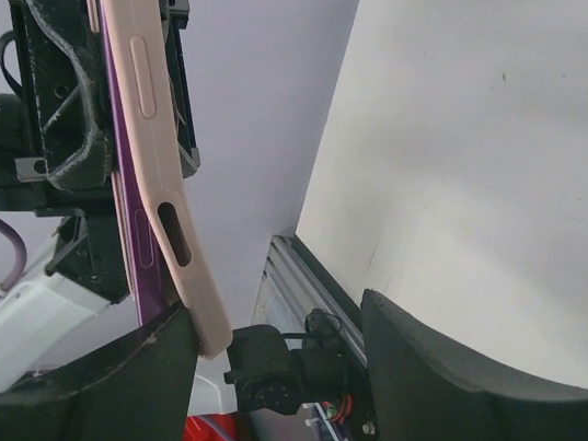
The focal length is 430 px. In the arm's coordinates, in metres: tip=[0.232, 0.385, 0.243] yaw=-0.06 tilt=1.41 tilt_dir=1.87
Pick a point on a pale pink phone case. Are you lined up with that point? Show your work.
Pale pink phone case: at (128, 2)
Where the gripper would land if lowered vertically: right of the picture
Gap right in the picture ≈ 0.057 m, after correcting for the viewing angle (in raw pixels, the point is left of the landing spot)
Gap up in the picture ≈ 0.051 m
Picture right, in the arm's axes = (cos(yaw), sin(yaw)) = (cos(-0.06), sin(-0.06)) = (0.998, -0.060)
Picture up, in the arm's axes = (-sin(yaw), cos(yaw)) = (0.060, 0.998)
Move = gap right * picture right + gap up * picture up = 0.057 * (0.998, -0.060) + 0.051 * (0.060, 0.998) = (0.060, 0.047) m
New position = tip + move = (0.232, 0.385) + (0.060, 0.047) = (0.292, 0.432) m
Length of the move = sqrt(0.060^2 + 0.047^2) = 0.076 m
Lined up (within 0.02 m)? 0.076 >= 0.02, so no
